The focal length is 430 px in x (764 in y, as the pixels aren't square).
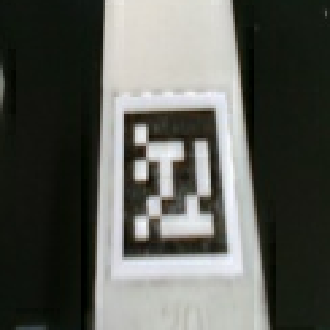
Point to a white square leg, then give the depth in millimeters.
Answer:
(179, 131), 82 millimeters

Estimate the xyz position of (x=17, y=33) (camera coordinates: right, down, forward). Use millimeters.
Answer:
(-49, -24, 139)

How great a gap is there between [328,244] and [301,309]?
14 mm

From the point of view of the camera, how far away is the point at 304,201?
12.0 centimetres

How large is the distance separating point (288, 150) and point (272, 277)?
0.079ft

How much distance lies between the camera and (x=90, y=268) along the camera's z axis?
0.113m

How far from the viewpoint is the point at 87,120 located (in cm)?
12.8

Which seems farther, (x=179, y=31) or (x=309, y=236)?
(x=309, y=236)

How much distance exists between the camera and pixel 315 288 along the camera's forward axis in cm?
11.2

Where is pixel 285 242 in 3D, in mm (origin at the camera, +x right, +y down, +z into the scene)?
(32, 11, 116)

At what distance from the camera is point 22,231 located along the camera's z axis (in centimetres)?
11.6

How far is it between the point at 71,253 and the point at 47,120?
27 millimetres

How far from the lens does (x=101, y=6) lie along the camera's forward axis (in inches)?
5.63

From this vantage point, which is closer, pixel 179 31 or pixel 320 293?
pixel 179 31

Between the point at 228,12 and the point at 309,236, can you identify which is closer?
the point at 228,12

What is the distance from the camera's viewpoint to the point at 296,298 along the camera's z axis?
11.1 centimetres

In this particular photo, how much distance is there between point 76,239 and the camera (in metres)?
0.115
